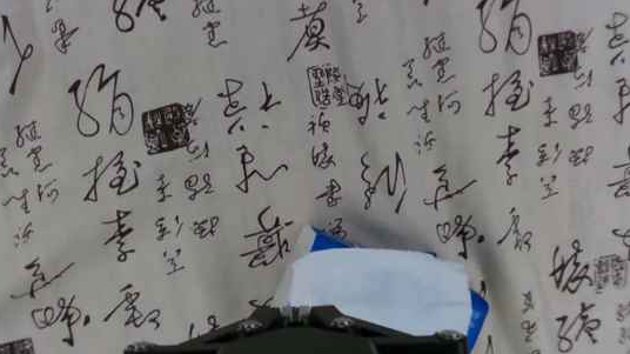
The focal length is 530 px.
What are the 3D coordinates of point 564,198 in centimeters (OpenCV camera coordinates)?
(19.3, 1.6, 41.7)

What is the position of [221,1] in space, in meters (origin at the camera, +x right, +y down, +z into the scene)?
(-0.063, -0.119, 0.360)

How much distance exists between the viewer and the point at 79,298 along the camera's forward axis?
374mm

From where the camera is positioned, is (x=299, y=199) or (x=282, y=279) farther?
(x=299, y=199)

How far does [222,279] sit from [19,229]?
0.470 feet

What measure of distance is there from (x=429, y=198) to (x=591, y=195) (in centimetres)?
13.0

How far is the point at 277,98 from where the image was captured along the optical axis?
374 millimetres

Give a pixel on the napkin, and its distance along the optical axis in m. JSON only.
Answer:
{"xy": [375, 291], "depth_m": 0.350}

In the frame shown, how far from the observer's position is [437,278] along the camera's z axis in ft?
1.20

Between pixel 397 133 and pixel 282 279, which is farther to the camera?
pixel 397 133

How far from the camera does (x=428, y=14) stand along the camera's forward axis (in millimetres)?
382

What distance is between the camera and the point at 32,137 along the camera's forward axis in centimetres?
35.7

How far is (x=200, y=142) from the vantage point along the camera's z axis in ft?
1.21

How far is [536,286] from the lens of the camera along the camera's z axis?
0.42 metres

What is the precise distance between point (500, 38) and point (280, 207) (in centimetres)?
20.2

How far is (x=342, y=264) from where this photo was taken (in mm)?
345

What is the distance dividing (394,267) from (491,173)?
0.11m
